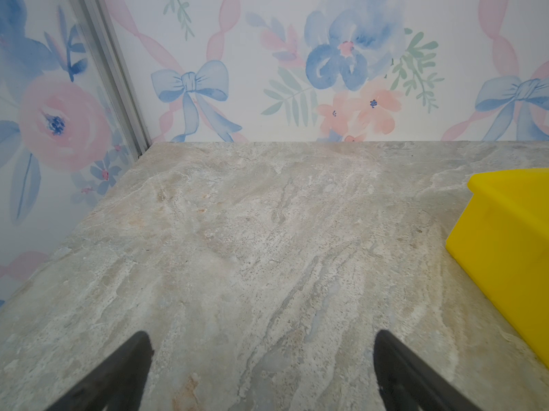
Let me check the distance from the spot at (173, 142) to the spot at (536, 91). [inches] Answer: 25.6 inches
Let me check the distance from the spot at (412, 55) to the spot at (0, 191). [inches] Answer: 23.2 inches
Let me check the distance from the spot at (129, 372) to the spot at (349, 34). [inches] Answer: 18.1 inches
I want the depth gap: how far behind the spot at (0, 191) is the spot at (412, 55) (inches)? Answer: 5.8 inches
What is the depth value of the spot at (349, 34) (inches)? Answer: 14.8 inches
